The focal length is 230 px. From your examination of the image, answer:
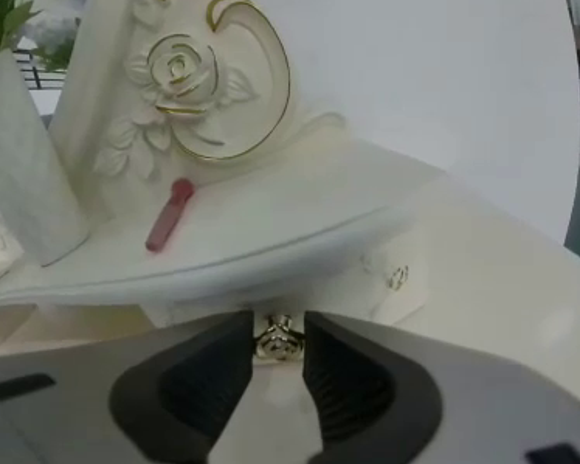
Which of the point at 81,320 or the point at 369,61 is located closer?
the point at 369,61

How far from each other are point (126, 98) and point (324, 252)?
213mm

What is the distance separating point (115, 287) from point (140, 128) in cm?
15.3

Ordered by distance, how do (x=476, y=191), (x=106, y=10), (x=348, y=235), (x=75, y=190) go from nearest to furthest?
(x=348, y=235) < (x=106, y=10) < (x=75, y=190) < (x=476, y=191)

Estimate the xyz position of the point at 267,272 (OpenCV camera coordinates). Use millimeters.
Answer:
(-8, 14, 82)

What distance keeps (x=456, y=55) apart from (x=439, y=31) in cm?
3.1

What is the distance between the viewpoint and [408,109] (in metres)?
0.200

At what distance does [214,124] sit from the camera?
6.78 inches

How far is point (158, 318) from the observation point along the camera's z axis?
0.137 m

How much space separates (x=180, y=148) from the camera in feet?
0.602

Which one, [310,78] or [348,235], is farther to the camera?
[310,78]

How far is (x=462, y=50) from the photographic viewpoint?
0.561ft

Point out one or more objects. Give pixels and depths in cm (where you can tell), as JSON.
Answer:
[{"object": "little gold knob", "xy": [279, 335]}, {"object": "red stick", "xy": [171, 213], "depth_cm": 13.9}]

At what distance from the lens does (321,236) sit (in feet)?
0.266

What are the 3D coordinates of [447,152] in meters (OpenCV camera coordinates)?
(0.177, -0.082, 0.225)

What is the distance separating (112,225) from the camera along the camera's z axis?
0.191 meters

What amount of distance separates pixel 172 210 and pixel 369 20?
23.4cm

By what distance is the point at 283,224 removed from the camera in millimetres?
94
